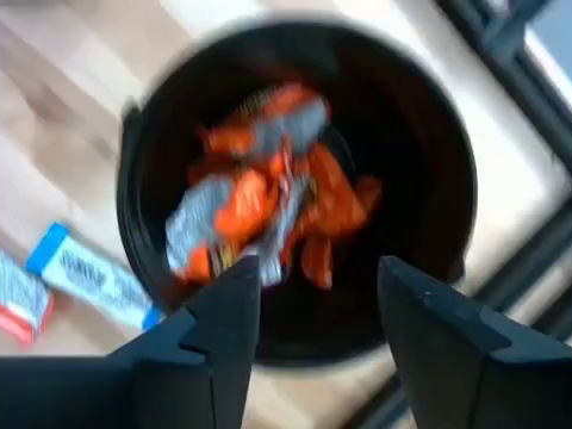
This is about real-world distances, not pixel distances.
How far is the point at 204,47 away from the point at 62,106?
154 mm

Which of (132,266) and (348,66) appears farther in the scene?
(348,66)

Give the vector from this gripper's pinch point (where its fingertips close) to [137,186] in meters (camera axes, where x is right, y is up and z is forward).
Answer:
(-0.072, 0.029, 0.048)

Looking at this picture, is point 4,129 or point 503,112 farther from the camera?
point 503,112

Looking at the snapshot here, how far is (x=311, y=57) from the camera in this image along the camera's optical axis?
0.18 m

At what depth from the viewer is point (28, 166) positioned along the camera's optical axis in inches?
9.86

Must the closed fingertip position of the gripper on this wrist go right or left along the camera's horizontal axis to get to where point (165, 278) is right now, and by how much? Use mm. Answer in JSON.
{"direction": "left", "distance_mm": 63}

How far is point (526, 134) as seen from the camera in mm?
284

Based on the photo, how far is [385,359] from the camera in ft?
0.96

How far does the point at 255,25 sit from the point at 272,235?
0.10m

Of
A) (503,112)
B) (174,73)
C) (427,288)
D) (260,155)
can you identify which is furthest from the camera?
(503,112)

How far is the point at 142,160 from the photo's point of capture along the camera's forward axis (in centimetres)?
15.7

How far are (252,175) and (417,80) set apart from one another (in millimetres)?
82

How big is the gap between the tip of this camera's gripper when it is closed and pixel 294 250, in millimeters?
137

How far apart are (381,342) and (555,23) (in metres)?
0.27

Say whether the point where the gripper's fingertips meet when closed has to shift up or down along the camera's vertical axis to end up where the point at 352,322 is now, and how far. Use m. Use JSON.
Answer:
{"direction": "down", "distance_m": 0.035}

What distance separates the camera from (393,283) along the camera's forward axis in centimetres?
9.2

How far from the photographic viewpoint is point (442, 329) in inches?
2.76

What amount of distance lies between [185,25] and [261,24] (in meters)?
0.13

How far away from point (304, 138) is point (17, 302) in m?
0.21

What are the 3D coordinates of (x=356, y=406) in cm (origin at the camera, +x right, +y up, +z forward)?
(5.4, -14.7, 29.5)

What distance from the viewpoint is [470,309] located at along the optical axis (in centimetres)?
7.3

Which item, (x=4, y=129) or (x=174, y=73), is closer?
(x=174, y=73)

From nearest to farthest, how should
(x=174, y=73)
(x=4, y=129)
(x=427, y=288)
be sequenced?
1. (x=427, y=288)
2. (x=174, y=73)
3. (x=4, y=129)

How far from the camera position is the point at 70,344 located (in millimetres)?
266

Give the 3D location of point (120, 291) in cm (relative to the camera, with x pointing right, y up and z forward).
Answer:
(-10.7, -5.0, 25.2)

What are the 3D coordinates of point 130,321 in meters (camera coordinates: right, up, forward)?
(-0.102, -0.070, 0.256)
